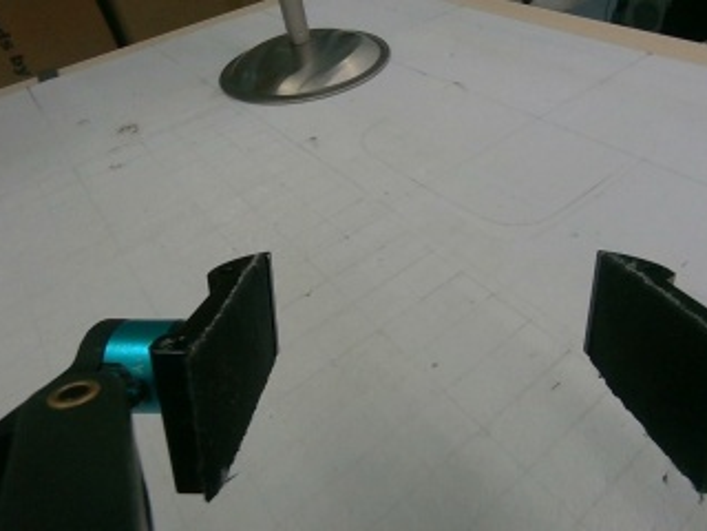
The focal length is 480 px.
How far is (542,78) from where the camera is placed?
340mm

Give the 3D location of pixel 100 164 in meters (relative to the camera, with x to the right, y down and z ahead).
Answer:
(-0.175, -0.070, 0.342)

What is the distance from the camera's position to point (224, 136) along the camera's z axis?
13.62 inches

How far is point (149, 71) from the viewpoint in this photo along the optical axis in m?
0.462

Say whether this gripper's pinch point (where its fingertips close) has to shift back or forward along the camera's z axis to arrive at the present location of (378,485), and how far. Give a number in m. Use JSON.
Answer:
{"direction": "forward", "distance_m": 0.044}

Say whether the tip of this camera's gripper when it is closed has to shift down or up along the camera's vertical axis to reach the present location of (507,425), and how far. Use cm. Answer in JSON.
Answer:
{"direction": "down", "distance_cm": 4.9}

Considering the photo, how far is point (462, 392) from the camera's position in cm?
17.5

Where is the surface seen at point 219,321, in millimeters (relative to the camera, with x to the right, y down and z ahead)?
(-21, 9, 78)

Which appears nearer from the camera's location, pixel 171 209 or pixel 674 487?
pixel 674 487

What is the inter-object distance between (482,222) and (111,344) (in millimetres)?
196

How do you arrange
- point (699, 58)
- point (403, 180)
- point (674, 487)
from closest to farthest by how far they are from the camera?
1. point (674, 487)
2. point (403, 180)
3. point (699, 58)

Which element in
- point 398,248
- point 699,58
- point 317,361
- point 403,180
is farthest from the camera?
point 699,58

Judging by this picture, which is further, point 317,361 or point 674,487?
point 317,361

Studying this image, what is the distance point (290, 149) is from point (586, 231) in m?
0.190

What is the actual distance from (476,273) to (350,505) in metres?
0.112

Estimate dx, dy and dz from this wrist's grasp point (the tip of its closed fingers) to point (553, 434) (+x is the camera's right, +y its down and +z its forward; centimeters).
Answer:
(5.2, 5.1, 4.6)

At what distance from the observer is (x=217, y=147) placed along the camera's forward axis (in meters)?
0.337

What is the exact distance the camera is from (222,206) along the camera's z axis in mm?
283

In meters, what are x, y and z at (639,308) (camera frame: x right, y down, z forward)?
(0.051, 0.008, 0.082)

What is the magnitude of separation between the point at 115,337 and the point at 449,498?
117 mm

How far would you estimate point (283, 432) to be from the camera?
0.575 feet

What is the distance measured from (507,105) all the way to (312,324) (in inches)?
8.36

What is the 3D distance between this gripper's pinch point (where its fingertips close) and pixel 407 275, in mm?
110

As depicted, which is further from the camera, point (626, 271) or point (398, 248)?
point (398, 248)

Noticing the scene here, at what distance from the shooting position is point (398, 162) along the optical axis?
0.946 feet

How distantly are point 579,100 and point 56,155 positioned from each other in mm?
373

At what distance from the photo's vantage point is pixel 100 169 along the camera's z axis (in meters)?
0.339
